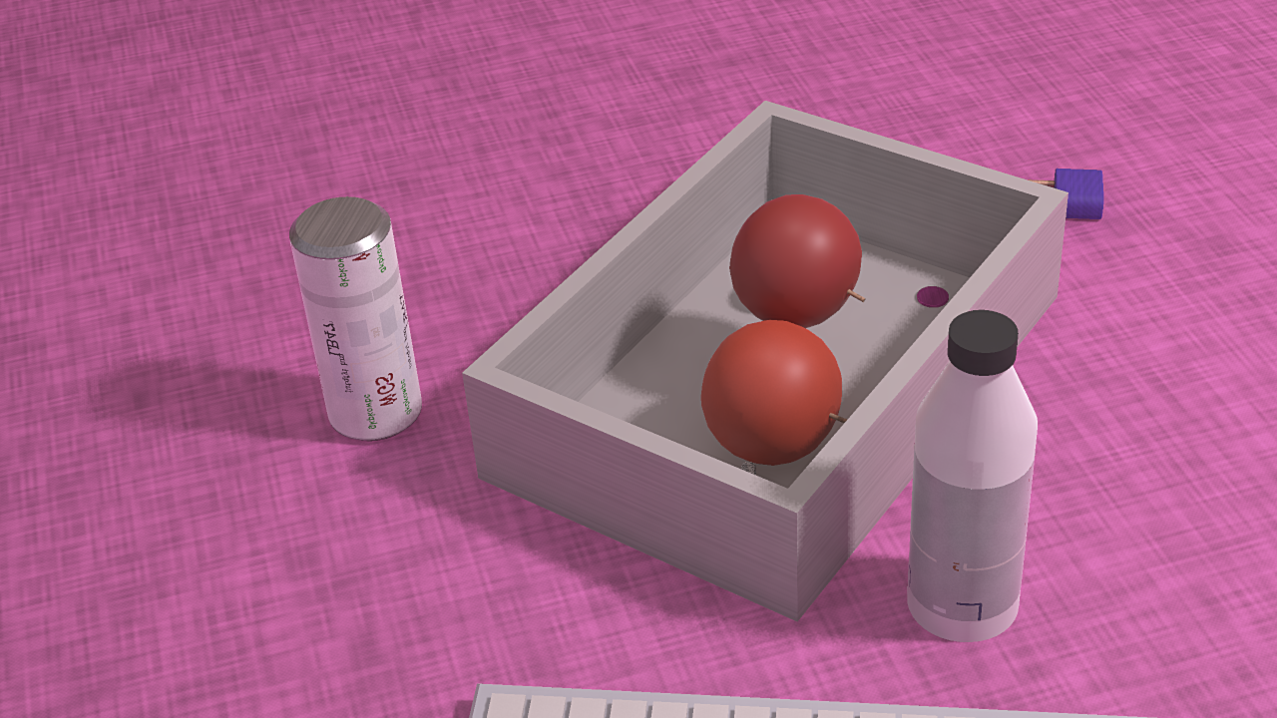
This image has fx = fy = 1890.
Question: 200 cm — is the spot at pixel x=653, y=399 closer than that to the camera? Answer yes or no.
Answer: yes

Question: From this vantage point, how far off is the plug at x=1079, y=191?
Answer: 116.3 cm from the camera.

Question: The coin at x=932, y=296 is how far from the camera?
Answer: About 111.1 cm.

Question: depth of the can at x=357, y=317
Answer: It's 98.8 cm away.

